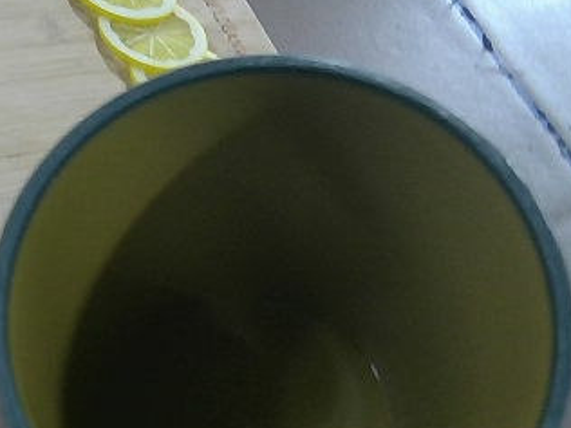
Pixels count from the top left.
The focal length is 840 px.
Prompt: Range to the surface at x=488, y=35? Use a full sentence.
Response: Looking through the camera, the surface at x=488, y=35 is about 63.5 centimetres away.

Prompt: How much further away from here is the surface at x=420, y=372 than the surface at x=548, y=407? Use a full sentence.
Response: Seen from the camera, the surface at x=420, y=372 lies further off than the surface at x=548, y=407 by about 4.9 centimetres.

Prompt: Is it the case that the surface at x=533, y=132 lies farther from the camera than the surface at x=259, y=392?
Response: Yep.

